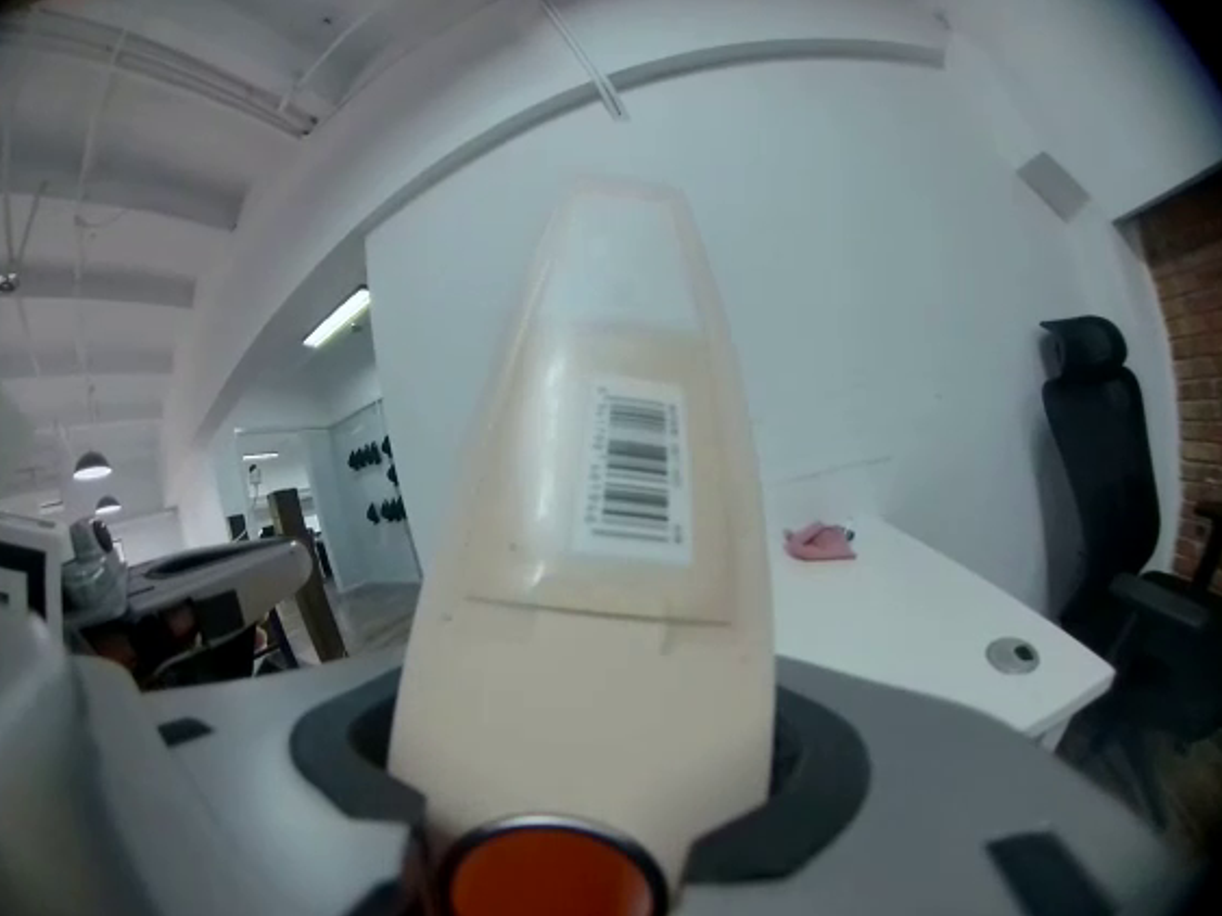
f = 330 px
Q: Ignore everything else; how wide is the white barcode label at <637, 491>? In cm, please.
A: approximately 2.6 centimeters
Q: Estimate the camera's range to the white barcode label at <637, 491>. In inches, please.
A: approximately 3.0 inches
